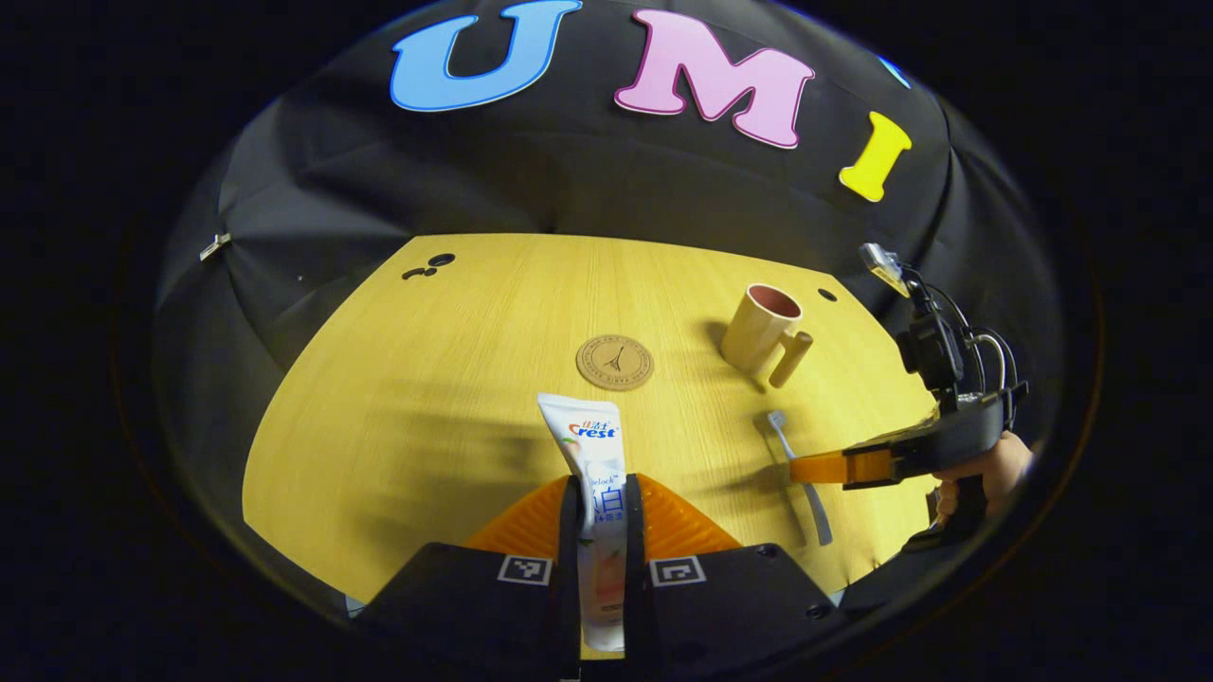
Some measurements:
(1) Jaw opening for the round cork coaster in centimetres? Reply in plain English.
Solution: Side to side, the width of the round cork coaster is about 9.2 cm.
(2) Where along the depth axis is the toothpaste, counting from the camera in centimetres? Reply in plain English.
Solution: From where the picture was taken, the toothpaste is about 13.7 cm away.
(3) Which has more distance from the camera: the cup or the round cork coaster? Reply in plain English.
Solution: Out of the round cork coaster and the cup, the one further from the camera is the round cork coaster.
